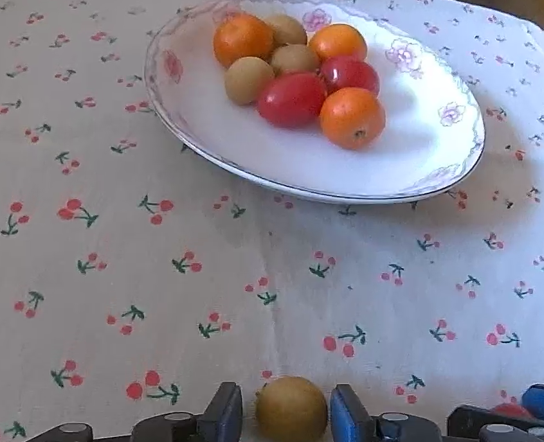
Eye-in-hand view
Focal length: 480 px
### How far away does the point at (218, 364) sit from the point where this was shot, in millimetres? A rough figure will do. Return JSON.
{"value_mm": 177}

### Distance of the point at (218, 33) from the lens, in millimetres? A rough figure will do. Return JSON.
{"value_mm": 261}

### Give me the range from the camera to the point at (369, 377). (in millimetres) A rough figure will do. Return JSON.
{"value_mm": 184}

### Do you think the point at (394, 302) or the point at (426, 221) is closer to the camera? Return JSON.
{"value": "point at (394, 302)"}

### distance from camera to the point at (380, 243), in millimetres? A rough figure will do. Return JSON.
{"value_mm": 227}

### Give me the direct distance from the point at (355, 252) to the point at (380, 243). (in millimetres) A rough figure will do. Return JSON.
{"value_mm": 15}

